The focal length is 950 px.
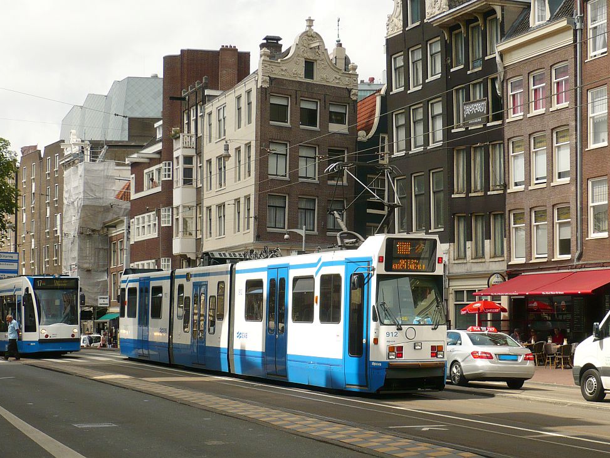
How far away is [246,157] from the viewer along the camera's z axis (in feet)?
168

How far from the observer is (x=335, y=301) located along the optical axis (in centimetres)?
1891

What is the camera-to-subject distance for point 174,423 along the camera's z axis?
43.0 feet

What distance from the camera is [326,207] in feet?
171

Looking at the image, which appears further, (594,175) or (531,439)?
(594,175)

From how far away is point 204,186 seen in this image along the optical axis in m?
56.6

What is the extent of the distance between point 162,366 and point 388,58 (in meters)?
21.6

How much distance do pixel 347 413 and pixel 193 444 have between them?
14.0ft

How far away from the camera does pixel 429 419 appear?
1408cm

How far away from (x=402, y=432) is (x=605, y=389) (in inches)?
302

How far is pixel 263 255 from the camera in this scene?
2458 centimetres

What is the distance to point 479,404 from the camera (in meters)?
17.3

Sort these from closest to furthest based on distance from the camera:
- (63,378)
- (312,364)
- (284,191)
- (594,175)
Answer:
(312,364)
(63,378)
(594,175)
(284,191)

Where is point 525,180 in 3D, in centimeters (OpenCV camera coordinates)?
(847, -187, 3662)

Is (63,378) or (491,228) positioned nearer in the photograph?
(63,378)

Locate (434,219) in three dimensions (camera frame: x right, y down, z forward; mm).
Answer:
(5616, -421, 41276)

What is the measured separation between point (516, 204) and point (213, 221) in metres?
22.5

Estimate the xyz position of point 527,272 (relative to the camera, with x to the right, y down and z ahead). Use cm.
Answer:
(844, 165, 3618)

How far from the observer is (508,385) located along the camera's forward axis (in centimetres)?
2346

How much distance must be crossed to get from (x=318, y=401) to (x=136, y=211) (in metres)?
51.8

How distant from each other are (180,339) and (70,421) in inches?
539

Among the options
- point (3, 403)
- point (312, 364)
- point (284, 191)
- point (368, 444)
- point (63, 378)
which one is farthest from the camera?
point (284, 191)

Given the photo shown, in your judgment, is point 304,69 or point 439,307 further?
point 304,69
